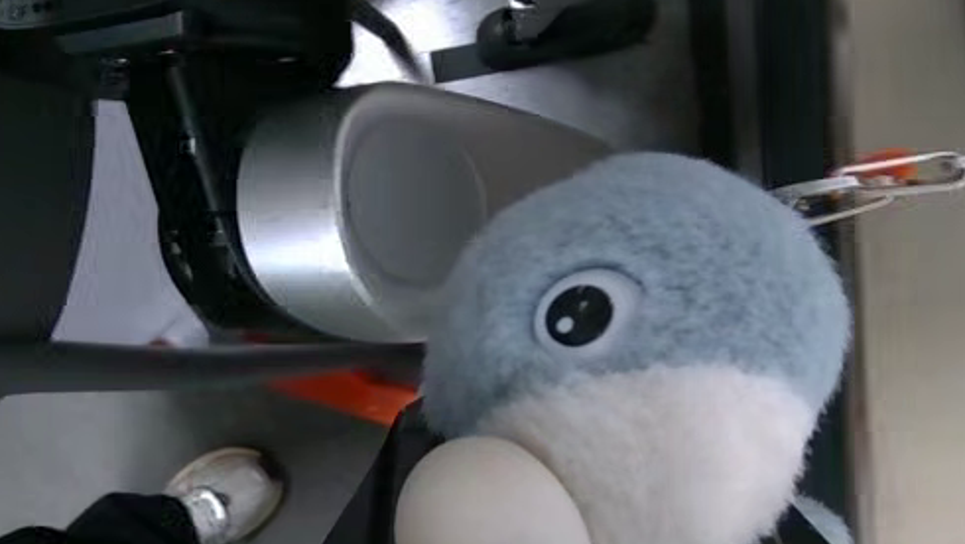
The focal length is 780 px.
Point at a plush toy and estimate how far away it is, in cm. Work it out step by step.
Pixel: (637, 345)
Opposite edges: (450, 441), (769, 531)
Size in pixels = √((769 − 450)² + (531 − 441)²) = 331 px
Real size ≈ 2.9 cm
Depth = focal length × real size / size in pixels = 780 × 2.9 / 331 = 6.8 cm
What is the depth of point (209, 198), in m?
0.257
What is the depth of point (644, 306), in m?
0.068
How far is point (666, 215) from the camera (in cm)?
7.1
